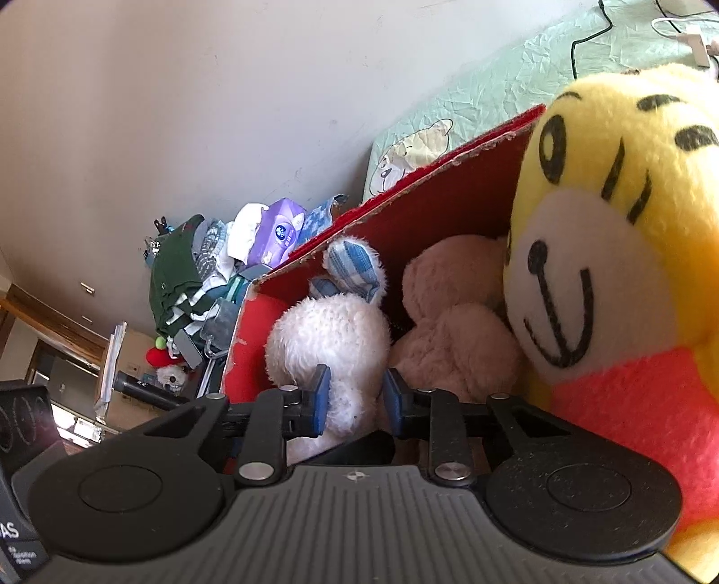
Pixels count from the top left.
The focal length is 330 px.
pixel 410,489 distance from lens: 0.05 meters
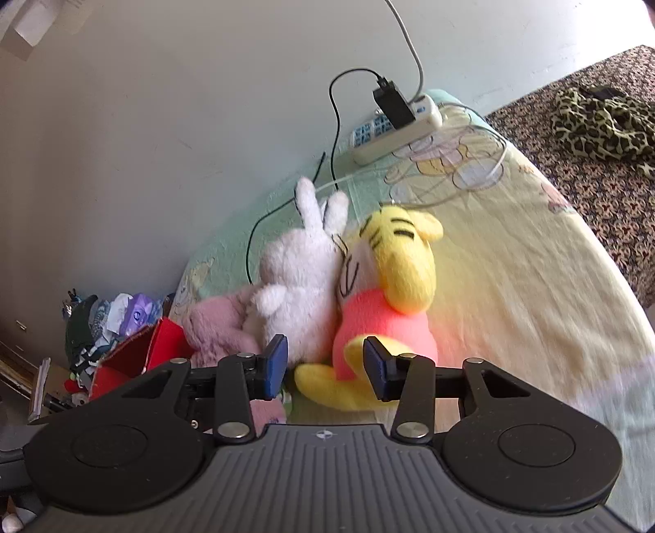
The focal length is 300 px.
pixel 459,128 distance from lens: 0.40 meters
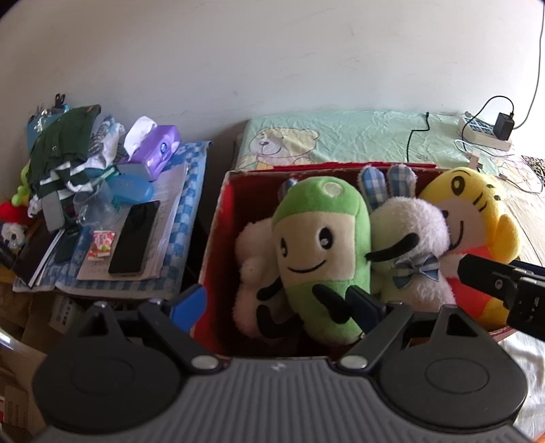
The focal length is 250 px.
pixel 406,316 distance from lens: 0.08 meters
